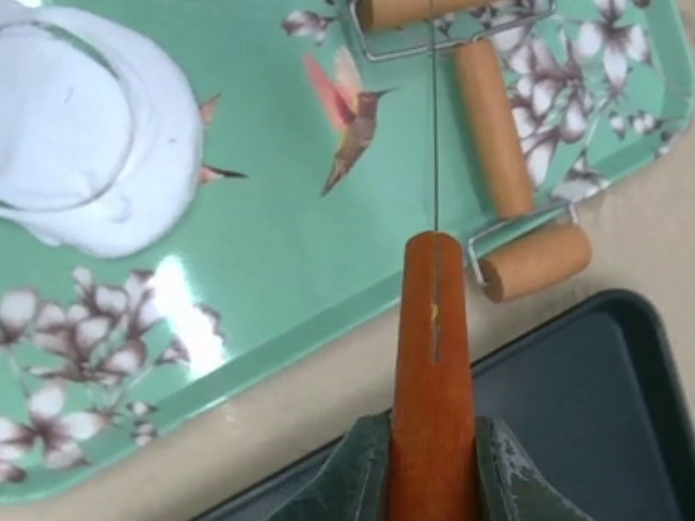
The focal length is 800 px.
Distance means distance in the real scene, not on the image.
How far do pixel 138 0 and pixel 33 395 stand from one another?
18.0 centimetres

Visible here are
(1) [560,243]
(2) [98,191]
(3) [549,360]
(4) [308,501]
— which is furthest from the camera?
(3) [549,360]

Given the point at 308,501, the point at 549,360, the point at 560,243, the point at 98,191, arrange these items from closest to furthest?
the point at 308,501 → the point at 98,191 → the point at 560,243 → the point at 549,360

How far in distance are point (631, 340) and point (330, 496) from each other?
1.350 ft

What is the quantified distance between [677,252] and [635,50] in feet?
0.421

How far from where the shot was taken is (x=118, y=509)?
384 mm

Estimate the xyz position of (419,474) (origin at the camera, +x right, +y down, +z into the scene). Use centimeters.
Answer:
(1.1, 3.2, 11.7)

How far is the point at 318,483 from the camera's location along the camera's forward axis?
0.105m

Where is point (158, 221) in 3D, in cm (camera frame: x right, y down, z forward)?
(-8.2, -1.7, 36.9)

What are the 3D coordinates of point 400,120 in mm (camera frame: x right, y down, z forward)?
(29, -72, 413)

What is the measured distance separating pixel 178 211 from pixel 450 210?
14.1 cm

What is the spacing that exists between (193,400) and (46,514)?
3.22 inches

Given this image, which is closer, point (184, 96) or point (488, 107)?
point (184, 96)

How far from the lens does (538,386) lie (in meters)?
0.455

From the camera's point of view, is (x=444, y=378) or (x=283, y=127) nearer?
(x=444, y=378)

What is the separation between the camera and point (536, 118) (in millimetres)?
440

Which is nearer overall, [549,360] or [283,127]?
[283,127]

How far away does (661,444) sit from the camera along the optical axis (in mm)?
488

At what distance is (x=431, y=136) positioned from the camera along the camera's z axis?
420 mm

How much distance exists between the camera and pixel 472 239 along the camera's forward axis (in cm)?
41.4

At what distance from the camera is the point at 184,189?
370mm

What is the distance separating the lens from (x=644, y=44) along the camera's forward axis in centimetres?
46.1

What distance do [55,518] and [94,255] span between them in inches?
4.78
